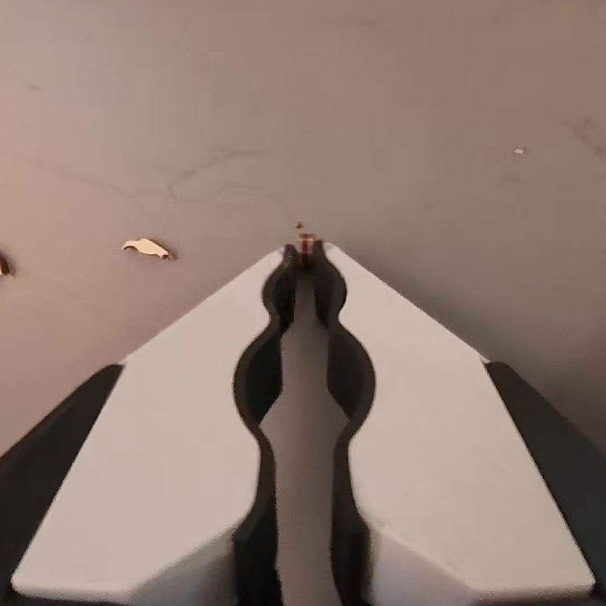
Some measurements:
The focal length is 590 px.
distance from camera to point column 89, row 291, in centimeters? It's about 15.7 cm away.
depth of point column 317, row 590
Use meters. It's roughly 0.162 m from the lens.
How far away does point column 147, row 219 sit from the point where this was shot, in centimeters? Estimated at 15.5 cm.
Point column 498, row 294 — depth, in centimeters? I'd estimate 15.4 cm.
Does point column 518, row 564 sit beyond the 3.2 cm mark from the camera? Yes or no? Yes.
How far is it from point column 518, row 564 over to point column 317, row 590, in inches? They're about 4.4 in apart.
